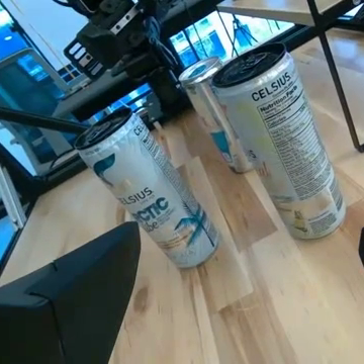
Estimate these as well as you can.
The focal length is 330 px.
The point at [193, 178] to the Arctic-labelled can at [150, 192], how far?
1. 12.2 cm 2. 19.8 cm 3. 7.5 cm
2. 19.8 cm
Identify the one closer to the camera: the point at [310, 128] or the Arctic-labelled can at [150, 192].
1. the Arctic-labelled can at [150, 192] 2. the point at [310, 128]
2. the point at [310, 128]
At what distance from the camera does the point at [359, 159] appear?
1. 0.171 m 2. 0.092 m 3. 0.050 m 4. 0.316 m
4. 0.316 m
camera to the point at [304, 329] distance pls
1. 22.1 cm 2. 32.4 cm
1. 22.1 cm
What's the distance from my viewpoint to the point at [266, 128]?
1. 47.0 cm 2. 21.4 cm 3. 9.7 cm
2. 21.4 cm
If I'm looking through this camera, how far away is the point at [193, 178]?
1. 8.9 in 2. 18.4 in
2. 18.4 in
